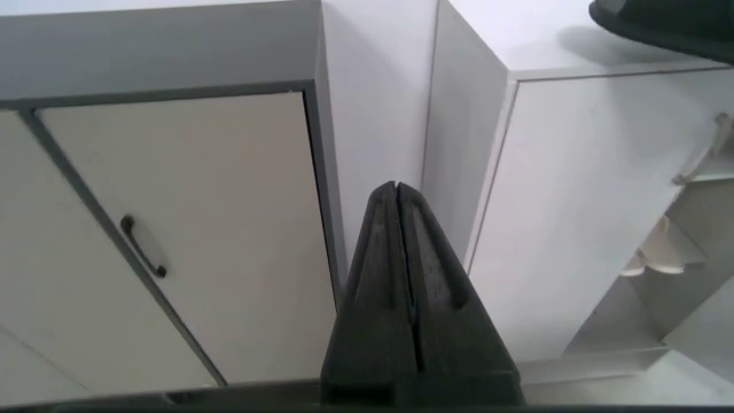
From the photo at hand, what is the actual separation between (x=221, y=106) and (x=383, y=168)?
1.311ft

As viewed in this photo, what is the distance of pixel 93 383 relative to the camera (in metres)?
0.642

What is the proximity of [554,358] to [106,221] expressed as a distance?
76.4 cm

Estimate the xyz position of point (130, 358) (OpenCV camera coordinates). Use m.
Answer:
(-0.376, 0.234, 0.591)

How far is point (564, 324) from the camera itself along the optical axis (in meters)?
0.625

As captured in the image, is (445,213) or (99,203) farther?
(445,213)

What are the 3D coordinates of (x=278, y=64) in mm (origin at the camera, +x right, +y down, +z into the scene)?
(-79, -131, 335)

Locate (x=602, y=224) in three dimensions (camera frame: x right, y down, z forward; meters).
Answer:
(0.287, 0.016, 0.454)

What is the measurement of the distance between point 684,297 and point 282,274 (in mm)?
709

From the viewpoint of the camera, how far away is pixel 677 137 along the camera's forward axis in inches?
14.61

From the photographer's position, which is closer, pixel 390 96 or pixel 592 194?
pixel 592 194

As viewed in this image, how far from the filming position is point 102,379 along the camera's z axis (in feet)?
2.073

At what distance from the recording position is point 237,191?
381 millimetres

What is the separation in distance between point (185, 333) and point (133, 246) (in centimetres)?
20.8

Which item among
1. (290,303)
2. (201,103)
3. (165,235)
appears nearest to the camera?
(201,103)

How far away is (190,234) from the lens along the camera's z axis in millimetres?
417

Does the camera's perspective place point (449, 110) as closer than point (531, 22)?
No

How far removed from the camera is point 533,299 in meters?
0.563

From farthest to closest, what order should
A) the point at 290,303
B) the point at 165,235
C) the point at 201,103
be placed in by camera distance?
the point at 290,303
the point at 165,235
the point at 201,103

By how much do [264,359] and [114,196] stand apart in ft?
1.234

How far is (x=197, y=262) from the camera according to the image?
45.0 cm

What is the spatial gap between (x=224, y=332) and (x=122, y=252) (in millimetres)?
200

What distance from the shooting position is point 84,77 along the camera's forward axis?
0.330 metres
